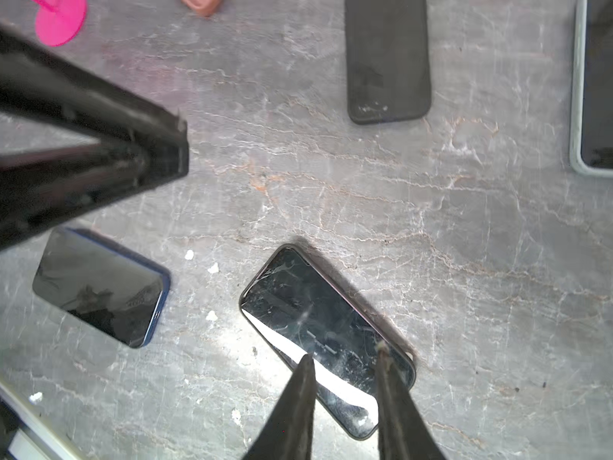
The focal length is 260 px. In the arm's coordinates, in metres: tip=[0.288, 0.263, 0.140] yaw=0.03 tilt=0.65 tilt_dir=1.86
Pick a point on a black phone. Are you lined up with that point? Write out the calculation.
Black phone: at (299, 310)
Spot straight below the gripper: (370, 309)
Error right in the picture ≈ -0.058 m
Error up in the picture ≈ 0.000 m
Picture right, in the arm's axes = (cos(yaw), sin(yaw)) = (cos(0.03), sin(0.03)) = (1.000, 0.030)
Picture up, in the arm's axes = (-sin(yaw), cos(yaw)) = (-0.030, 1.000)
Move = error right × picture right + error up × picture up = -0.058 × (1.000, 0.030) + 0.000 × (-0.030, 1.000) = (-0.058, -0.002) m
Target = tip + move = (0.288, 0.263) + (-0.058, -0.002) = (0.230, 0.261) m
Distance to move = √((-0.058)² + (-0.002)²) = 0.058 m
Lined up (within 0.02 m)? 0.058 ≥ 0.02, so no
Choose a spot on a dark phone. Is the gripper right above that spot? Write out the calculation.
Dark phone: at (100, 281)
Spot straight below the gripper: (370, 309)
Error right in the picture ≈ -0.266 m
Error up in the picture ≈ 0.021 m
Picture right, in the arm's axes = (cos(yaw), sin(yaw)) = (cos(0.03), sin(0.03)) = (1.000, 0.030)
Picture up, in the arm's axes = (-sin(yaw), cos(yaw)) = (-0.030, 1.000)
Move = error right × picture right + error up × picture up = -0.266 × (1.000, 0.030) + 0.021 × (-0.030, 1.000) = (-0.267, 0.013) m
Target = tip + move = (0.288, 0.263) + (-0.267, 0.013) = (0.021, 0.276) m
Distance to move = √((-0.267)² + 0.013²) = 0.267 m
Lined up (within 0.02 m)? 0.267 ≥ 0.02, so no
